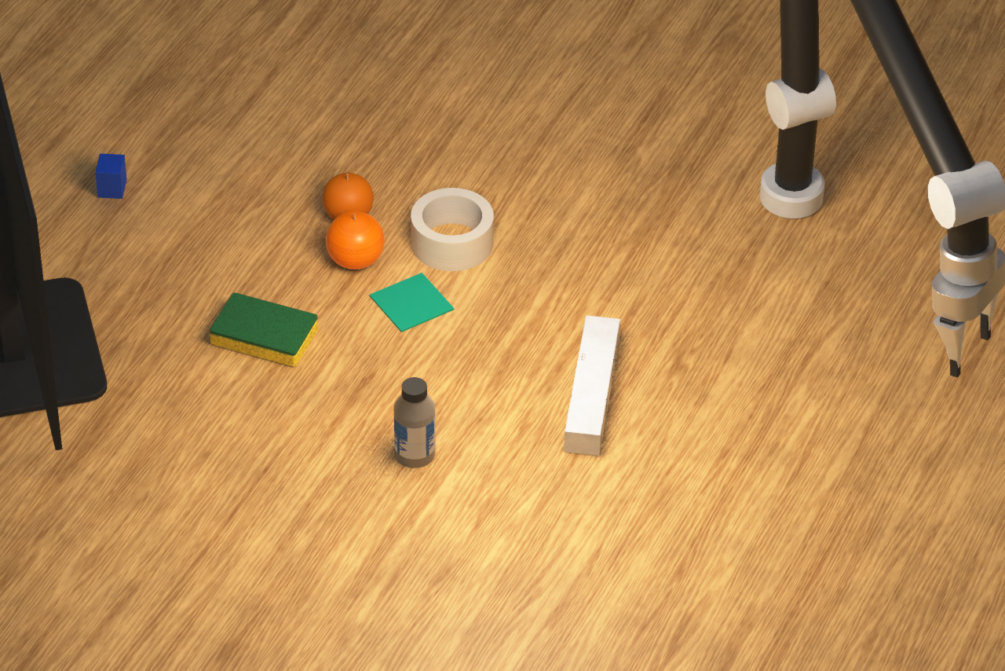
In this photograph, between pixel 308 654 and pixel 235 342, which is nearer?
pixel 308 654

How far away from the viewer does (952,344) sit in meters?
3.968

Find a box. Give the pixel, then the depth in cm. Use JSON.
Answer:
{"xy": [592, 386], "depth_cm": 409.0}

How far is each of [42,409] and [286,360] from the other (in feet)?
0.995

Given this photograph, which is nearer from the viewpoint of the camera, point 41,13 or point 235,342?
point 235,342

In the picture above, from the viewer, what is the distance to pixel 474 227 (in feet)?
14.240

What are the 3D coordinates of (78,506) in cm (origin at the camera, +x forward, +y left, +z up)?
(398.6, 49.8, -20.1)

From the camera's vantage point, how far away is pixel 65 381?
4122mm

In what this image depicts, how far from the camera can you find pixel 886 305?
4.252 meters

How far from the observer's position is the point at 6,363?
414.4 centimetres

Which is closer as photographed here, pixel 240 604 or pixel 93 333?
pixel 240 604

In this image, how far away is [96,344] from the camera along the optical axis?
13.679 feet

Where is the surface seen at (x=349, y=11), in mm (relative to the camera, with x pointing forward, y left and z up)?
(4665, 211, 445)

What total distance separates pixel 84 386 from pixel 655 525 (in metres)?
0.718

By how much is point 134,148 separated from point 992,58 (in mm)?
1165

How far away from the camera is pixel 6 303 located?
4078mm

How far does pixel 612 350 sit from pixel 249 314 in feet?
1.481

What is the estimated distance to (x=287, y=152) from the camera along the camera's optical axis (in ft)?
14.595
